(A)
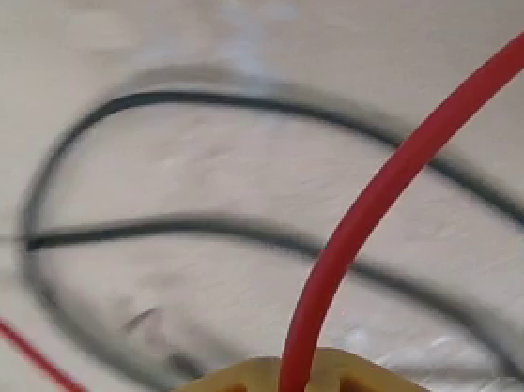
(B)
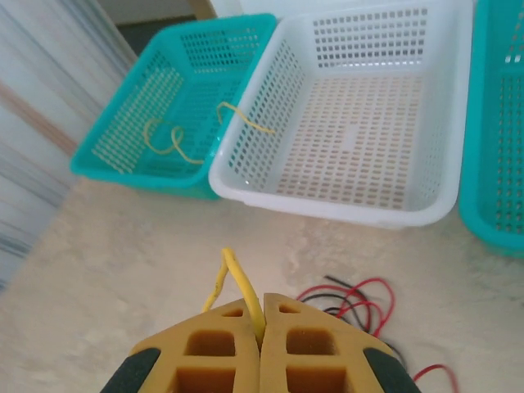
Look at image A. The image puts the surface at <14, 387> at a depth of 8.7 in.
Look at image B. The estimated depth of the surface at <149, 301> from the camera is 17.8 in.
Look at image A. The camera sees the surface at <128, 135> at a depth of 7.3 in.
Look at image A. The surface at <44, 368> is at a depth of 8.5 in.
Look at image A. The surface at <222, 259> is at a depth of 7.1 in.
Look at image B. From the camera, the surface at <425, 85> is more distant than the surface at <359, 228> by 2.8 in.
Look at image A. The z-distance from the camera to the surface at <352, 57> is 6.2 in.
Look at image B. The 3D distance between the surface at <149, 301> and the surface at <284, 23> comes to 18.5 in.
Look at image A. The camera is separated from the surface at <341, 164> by 6.4 in.
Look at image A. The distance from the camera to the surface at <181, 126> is 7.0 in.
